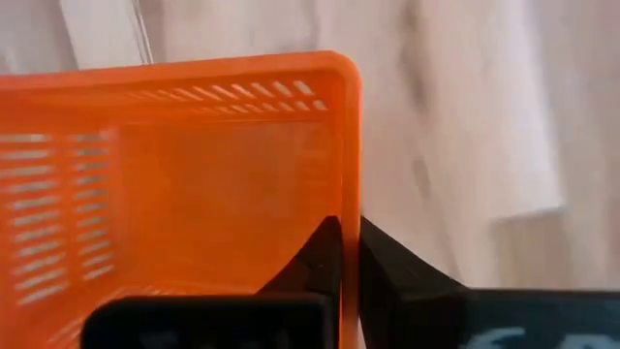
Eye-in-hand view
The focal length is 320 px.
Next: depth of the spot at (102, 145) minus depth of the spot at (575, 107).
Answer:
37 millimetres
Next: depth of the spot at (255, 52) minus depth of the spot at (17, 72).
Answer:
-23 millimetres
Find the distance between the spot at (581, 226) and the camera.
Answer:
139 millimetres
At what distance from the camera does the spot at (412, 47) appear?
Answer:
140 millimetres
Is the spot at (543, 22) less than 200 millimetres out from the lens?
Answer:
Yes
